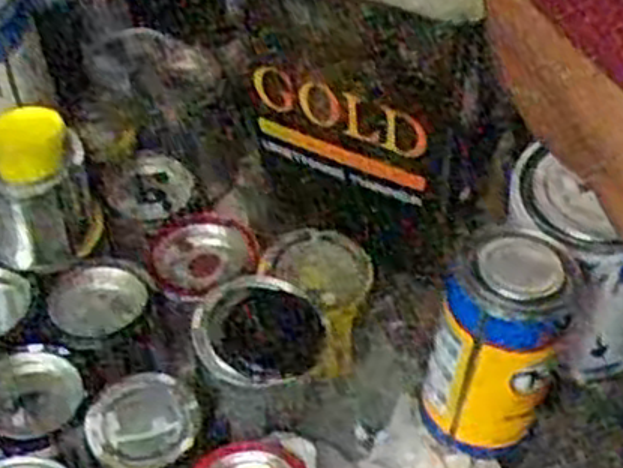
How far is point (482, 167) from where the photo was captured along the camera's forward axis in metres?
0.707

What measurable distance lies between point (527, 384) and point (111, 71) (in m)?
0.410

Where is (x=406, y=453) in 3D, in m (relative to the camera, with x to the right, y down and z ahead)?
(0.059, 0.136, 0.706)

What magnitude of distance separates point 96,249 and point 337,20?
0.227 metres

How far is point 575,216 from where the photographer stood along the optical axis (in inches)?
26.42

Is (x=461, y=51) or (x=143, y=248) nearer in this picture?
(x=461, y=51)

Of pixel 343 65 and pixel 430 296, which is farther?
pixel 430 296

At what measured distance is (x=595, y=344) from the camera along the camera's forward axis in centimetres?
72.2

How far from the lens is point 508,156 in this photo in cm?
69.7

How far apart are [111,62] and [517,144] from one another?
13.22 inches

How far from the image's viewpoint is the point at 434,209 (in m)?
0.743

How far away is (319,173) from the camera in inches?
30.50

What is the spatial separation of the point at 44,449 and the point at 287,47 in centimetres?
28.3

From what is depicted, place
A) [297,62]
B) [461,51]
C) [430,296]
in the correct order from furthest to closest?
[430,296], [297,62], [461,51]

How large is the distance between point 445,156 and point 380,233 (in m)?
0.091

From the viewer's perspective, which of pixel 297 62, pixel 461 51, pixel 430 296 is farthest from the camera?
pixel 430 296

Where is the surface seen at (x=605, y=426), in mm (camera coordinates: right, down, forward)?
(192, 126, 744)

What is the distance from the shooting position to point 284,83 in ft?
2.392

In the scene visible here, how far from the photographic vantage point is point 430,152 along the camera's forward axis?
0.713m

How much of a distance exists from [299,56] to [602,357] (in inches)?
10.87

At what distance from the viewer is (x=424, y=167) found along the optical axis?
2.373ft

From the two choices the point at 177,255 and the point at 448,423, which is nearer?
the point at 448,423

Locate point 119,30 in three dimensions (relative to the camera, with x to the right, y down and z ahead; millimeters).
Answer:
(-147, -156, 854)
